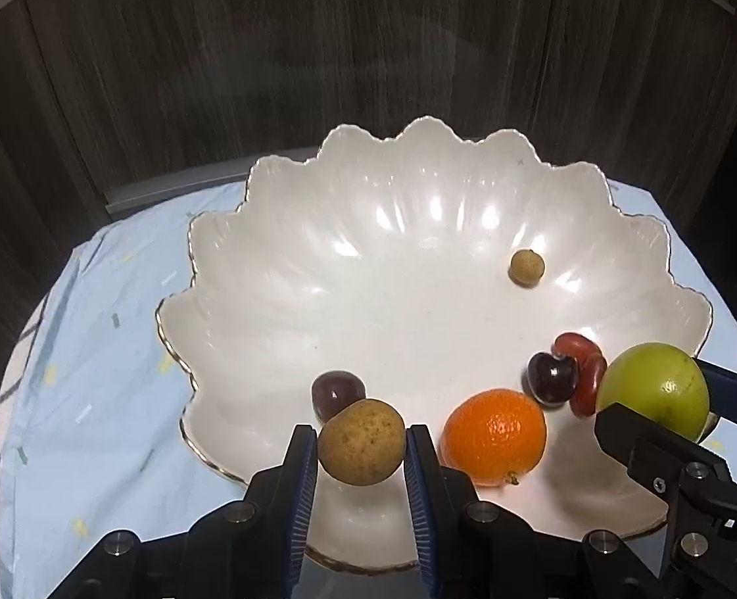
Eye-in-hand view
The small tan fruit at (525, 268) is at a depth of 0.246 m.
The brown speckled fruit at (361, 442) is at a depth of 0.106 m.
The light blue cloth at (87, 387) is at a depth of 0.208 m.
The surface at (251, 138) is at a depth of 0.453 m.
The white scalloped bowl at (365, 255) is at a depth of 0.270 m.
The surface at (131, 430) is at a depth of 0.192 m.
